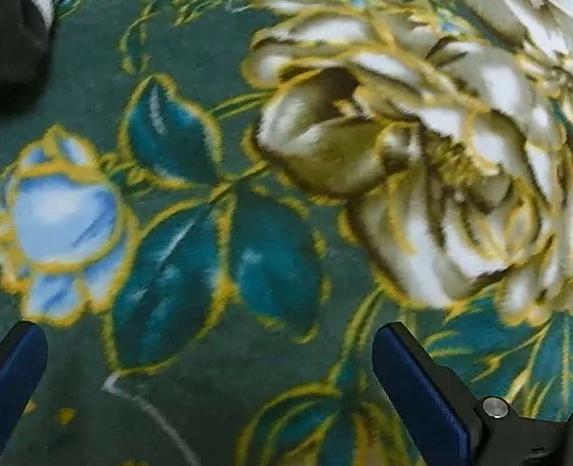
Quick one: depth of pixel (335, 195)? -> approx. 15.6 cm
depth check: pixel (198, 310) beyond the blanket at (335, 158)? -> no
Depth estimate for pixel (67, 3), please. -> approx. 17.1 cm
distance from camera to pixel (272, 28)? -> approx. 17.7 cm
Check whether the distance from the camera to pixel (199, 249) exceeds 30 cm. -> no
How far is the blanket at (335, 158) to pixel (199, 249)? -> approx. 6.8 cm
